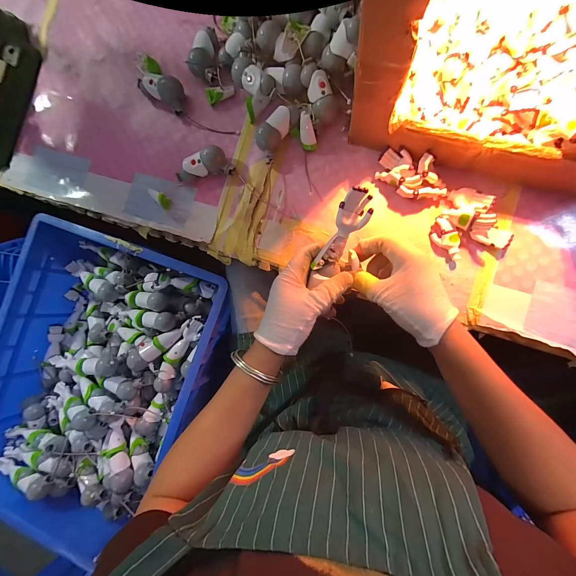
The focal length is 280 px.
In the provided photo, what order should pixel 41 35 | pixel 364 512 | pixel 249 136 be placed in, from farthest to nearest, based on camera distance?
pixel 41 35
pixel 249 136
pixel 364 512

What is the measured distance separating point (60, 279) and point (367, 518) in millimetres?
690

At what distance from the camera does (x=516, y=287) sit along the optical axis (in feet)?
1.159

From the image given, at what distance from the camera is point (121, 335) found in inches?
21.73

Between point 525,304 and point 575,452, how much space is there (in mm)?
162

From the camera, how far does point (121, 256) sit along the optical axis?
1.868 feet

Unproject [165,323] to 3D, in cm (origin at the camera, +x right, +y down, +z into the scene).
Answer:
(-22.6, 6.5, 51.8)

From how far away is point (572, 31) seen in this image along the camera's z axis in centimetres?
30.9

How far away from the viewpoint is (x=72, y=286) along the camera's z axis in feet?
2.010

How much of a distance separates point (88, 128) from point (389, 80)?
47.2 cm

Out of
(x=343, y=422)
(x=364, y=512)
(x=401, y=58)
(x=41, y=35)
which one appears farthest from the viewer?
(x=41, y=35)

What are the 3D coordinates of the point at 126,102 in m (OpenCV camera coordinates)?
(-0.264, -0.303, 0.458)

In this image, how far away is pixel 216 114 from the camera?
0.435m

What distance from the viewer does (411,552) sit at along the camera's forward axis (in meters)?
0.171

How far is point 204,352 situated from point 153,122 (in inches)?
15.08

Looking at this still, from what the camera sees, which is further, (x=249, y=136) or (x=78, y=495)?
(x=78, y=495)

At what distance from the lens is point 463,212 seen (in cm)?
34.5

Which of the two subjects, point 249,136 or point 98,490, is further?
point 98,490

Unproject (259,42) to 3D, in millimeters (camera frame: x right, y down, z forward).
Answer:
(-40, -346, 395)

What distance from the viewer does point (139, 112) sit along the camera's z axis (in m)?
0.454

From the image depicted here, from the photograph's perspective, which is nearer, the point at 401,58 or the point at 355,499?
the point at 355,499

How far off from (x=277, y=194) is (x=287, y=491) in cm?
35.0

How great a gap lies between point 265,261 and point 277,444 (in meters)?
0.236
